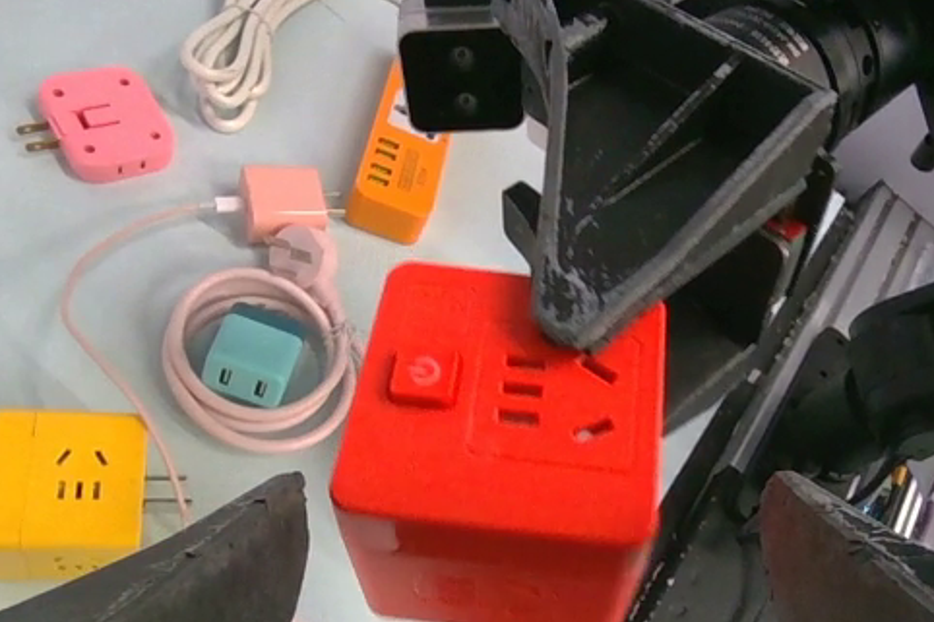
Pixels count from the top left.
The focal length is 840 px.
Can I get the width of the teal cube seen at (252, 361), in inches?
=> 1.7 in
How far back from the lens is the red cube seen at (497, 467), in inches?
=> It's 5.9 in away.
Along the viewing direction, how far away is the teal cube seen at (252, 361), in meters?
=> Somewhere near 0.417 m.
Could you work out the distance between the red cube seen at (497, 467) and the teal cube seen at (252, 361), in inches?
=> They're about 11.8 in apart.
